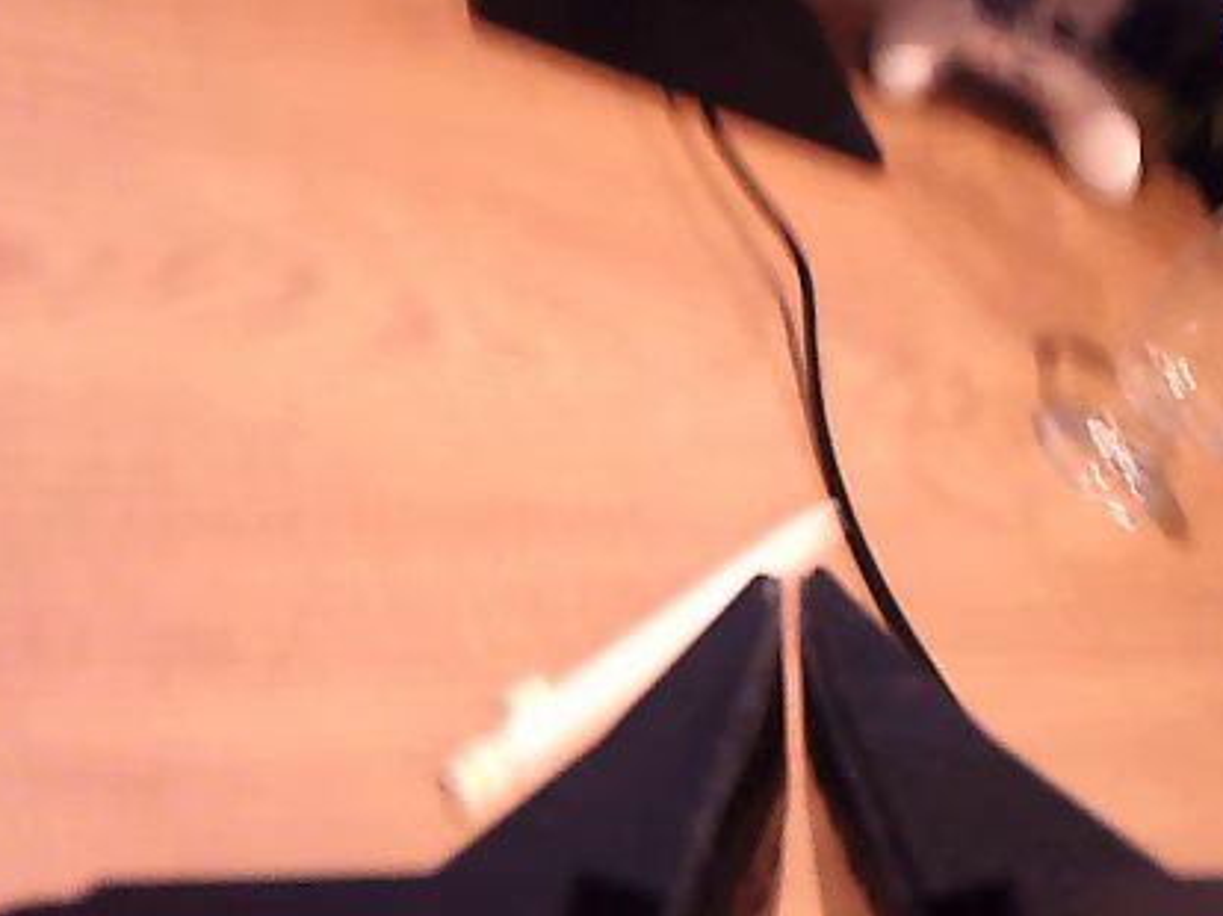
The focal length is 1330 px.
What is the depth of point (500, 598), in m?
0.287
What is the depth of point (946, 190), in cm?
58.8
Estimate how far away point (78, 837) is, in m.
0.208
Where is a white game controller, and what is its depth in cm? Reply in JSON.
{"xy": [937, 36], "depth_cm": 63.5}
